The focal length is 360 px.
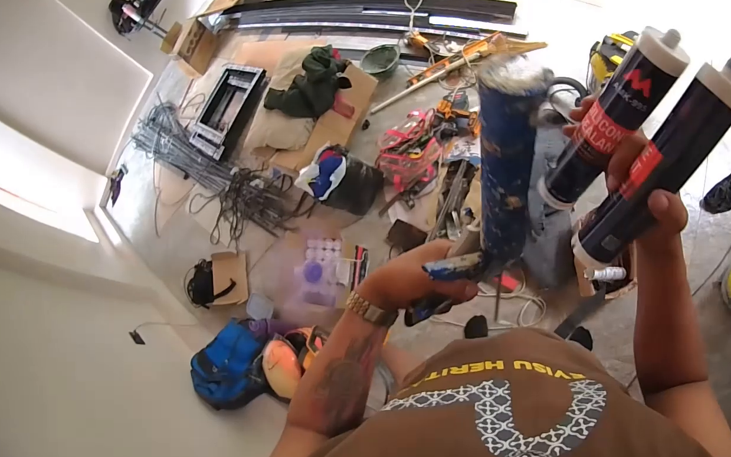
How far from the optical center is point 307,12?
2504 mm

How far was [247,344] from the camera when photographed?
166.4 centimetres

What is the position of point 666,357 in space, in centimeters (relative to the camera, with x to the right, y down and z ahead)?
(31.4, 15.2, 27.4)

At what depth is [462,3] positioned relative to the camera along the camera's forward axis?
184.9cm

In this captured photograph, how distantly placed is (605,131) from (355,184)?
152.4cm

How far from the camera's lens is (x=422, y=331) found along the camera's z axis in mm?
1512

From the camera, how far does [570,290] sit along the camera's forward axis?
1.203 meters

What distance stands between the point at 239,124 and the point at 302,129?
0.807 m

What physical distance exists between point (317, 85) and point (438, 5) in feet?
3.388

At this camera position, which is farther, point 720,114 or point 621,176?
point 621,176

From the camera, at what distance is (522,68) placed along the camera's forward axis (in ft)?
4.745

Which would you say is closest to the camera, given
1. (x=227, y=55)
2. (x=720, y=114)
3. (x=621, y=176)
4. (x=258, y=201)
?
(x=720, y=114)

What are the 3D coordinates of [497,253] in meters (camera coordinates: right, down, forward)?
(0.141, 0.028, 0.372)

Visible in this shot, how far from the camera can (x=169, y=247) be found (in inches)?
92.84

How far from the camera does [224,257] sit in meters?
2.152

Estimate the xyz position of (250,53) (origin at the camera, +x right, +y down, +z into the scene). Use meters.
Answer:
(-0.997, -1.361, 2.586)

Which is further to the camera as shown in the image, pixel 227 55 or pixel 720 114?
pixel 227 55

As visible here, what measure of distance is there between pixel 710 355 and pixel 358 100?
6.463 feet

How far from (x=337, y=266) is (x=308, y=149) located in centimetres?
56.7

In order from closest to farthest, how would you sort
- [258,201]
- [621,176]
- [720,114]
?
[720,114]
[621,176]
[258,201]

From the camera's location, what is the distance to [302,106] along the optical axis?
1.656 m

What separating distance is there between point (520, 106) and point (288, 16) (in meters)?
3.057
